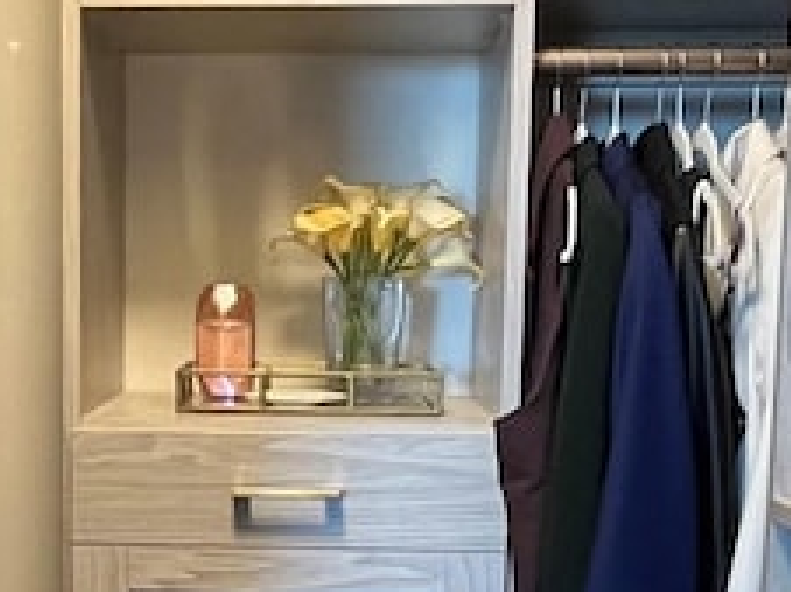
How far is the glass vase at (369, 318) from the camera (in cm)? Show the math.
Endpoints: (370, 275), (370, 371)
Actual span ≈ 11.9 cm
Span in the image = 371 - 275 = 96 px
Focal length ≈ 1520 px
Depth = focal length × actual span / span in the image = 1520 × 11.9 / 96 = 188.4 cm
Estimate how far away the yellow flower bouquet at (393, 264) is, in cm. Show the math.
Endpoints: (287, 240), (476, 240)
Actual span ≈ 22.5 cm
Span in the image = 476 - 287 = 189 px
Depth = focal length × actual span / span in the image = 1520 × 22.5 / 189 = 181.0 cm
